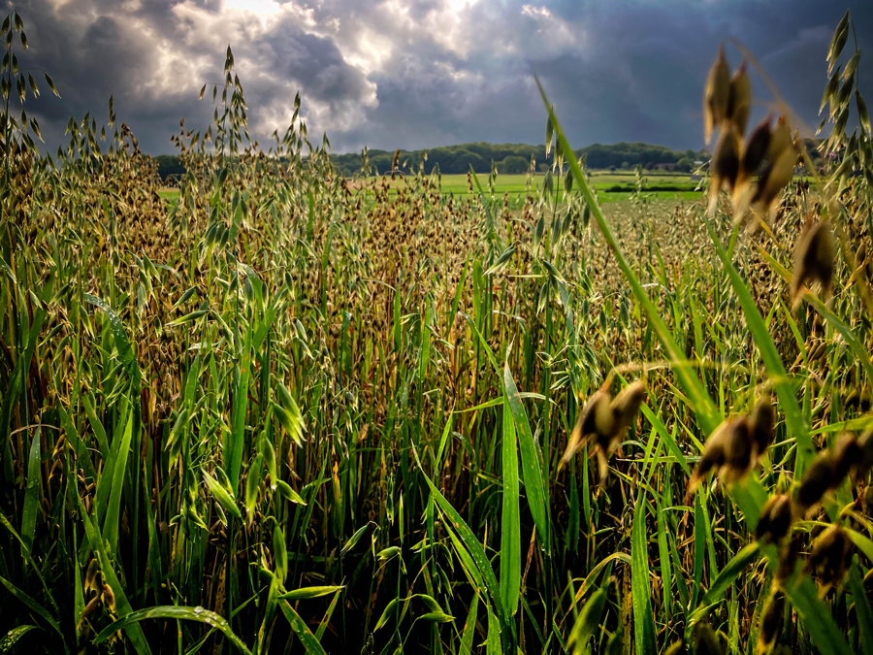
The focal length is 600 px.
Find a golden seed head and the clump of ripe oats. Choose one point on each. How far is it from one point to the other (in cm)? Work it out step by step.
Golden seed head: pixel (716, 94), depth: about 15.9 cm
Clump of ripe oats: pixel (748, 153), depth: about 15.7 cm
Gap across the image: about 1.8 cm
Depth gap = 15.9 - 15.7 = 0.2 cm
Straight-line distance = sqrt(gap across the image^2 + depth gap^2) = sqrt(1.8^2 + 0.2^2) = 1.8 cm
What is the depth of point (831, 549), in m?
0.17
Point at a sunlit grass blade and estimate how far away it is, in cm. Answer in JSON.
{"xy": [638, 289], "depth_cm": 17.1}
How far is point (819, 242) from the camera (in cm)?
16.8
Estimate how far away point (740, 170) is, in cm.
15.8
